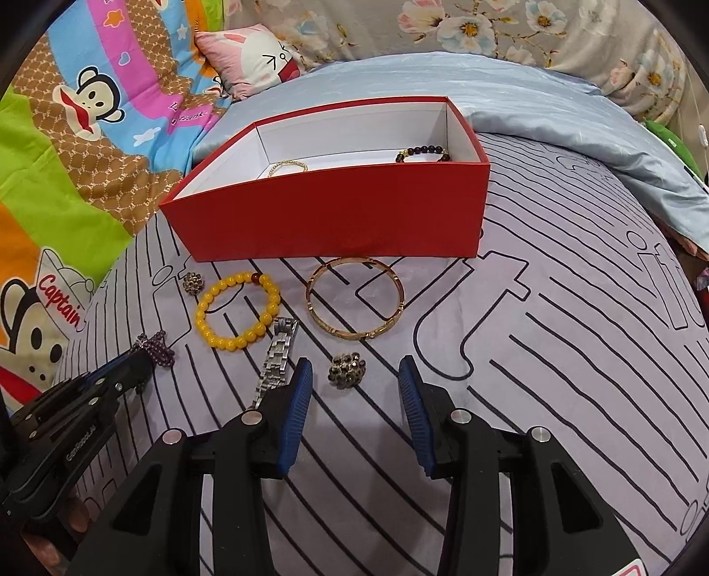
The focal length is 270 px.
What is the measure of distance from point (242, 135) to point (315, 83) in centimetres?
49.1

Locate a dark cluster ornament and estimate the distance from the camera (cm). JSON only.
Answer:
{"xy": [347, 376], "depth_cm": 12.4}

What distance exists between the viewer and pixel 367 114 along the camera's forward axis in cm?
25.1

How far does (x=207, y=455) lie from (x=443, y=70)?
88.4cm

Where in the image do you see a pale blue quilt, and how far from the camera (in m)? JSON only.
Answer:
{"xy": [531, 106], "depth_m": 0.299}

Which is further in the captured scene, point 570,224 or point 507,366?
point 570,224

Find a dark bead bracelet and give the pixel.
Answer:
(422, 150)

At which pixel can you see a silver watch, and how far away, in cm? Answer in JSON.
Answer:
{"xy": [277, 359], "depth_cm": 13.9}

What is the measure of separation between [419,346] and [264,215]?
120mm

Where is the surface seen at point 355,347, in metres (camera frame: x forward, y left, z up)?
(0.143, 0.000, -0.026)

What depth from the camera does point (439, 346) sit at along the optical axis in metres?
0.134

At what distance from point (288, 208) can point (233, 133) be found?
34.8 cm

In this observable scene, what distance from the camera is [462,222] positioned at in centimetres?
14.4

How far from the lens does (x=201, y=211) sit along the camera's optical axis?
0.533 feet

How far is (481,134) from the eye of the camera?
0.286 m

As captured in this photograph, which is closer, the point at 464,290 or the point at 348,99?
the point at 464,290

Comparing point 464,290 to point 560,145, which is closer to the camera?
point 464,290

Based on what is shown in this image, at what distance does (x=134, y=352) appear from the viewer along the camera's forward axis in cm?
13.8

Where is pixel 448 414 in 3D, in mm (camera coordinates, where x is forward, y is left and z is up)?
(77, -29, -36)

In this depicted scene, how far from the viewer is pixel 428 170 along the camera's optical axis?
0.397 ft

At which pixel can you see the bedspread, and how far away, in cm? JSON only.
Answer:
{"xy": [553, 354], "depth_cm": 11.6}

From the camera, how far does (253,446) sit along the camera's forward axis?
67mm

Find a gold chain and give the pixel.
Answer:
[288,166]
